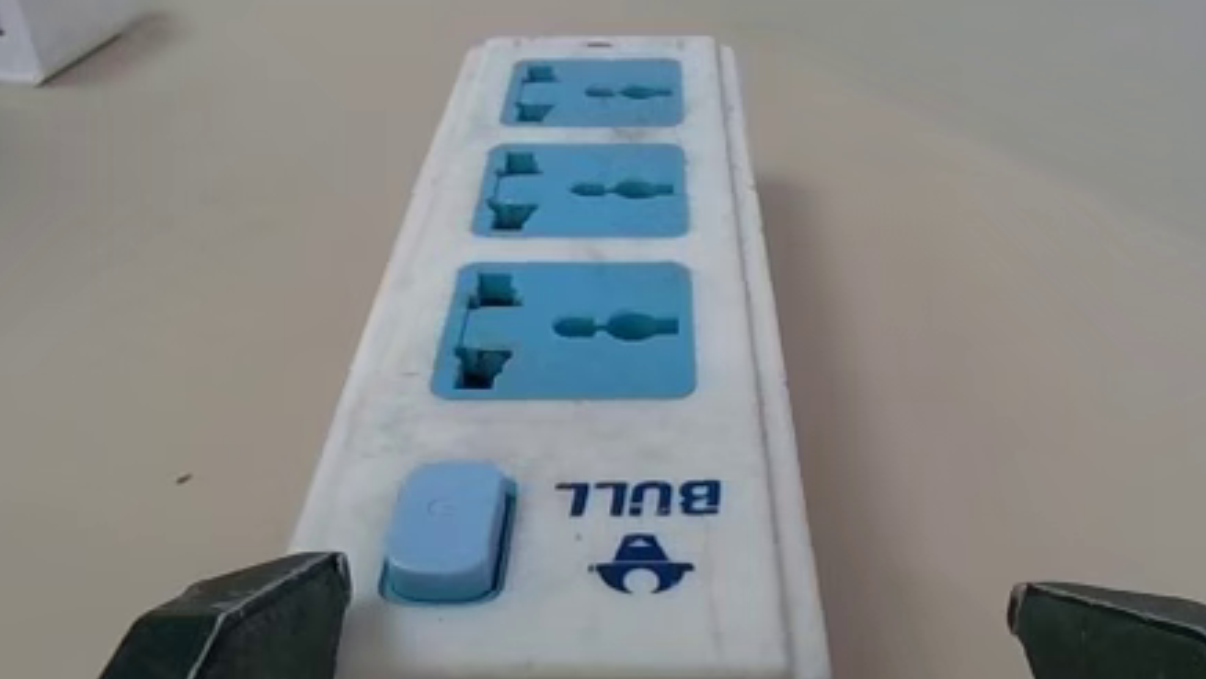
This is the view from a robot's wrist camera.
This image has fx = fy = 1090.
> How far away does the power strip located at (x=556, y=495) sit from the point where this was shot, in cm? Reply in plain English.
The z-distance from the camera to the power strip located at (x=556, y=495) is 11.7 cm.
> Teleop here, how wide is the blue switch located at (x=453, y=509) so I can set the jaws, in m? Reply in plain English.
The blue switch located at (x=453, y=509) measures 0.011 m across.
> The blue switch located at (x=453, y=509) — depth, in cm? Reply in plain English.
The range from the camera to the blue switch located at (x=453, y=509) is 11.0 cm.
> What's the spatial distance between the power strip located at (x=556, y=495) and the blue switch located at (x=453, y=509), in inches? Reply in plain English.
The Euclidean distance from the power strip located at (x=556, y=495) to the blue switch located at (x=453, y=509) measures 0.5 in.
